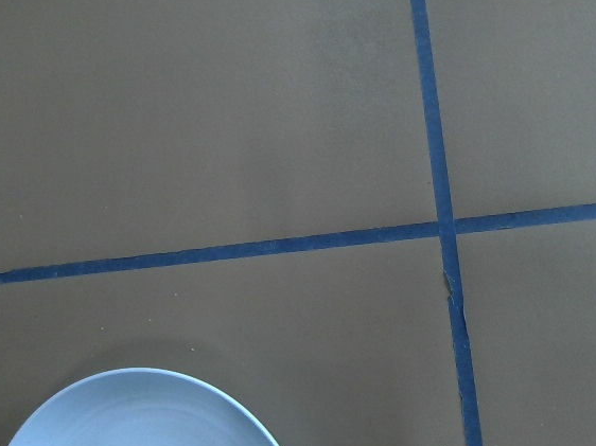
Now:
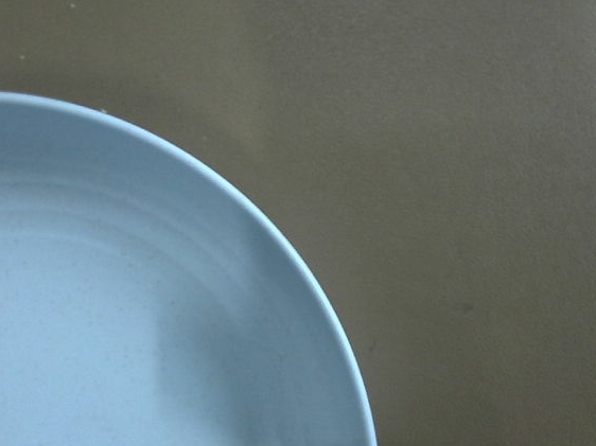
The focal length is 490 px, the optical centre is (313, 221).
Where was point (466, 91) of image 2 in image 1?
[370, 342]
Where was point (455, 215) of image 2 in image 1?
[367, 404]
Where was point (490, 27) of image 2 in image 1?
[380, 310]
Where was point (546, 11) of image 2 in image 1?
[406, 303]
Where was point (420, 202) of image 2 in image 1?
[350, 398]
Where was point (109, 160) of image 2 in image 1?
[201, 387]
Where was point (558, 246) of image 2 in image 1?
[417, 421]
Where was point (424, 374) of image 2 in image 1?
out of view
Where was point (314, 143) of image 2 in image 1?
[297, 366]
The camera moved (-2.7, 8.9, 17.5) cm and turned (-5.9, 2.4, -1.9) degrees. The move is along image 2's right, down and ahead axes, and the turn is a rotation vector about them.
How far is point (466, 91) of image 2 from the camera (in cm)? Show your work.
Same point in image 1: (370, 342)
Lens distortion: small
With the camera's turn undone = (370, 342) rotated by (5.9, -2.4, 1.9) degrees = (345, 291)
Disparity in y = 291 − 91 = 200 px
Pixels from centre = 291 − 221 = 70 px
Depth = (focal length × move down − pixels from centre × move ahead) / disparity = (490 × 8.9 − 70 × 17.5) / 200 = (4361 − 1225) / 200 = 3136 / 200 = 15.7 cm
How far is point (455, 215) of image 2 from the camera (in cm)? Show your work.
Same point in image 1: (367, 404)
Lens distortion: small
With the camera's turn undone = (367, 404) rotated by (5.9, -2.4, 1.9) degrees = (340, 349)
Disparity in y = 349 − 215 = 134 px
Pixels from centre = 349 − 221 = 128 px
Depth = (focal length × move down − pixels from centre × move ahead) / disparity = (490 × 8.9 − 128 × 17.5) / 134 = (4361 − 2240) / 134 = 2121 / 134 = 15.8 cm
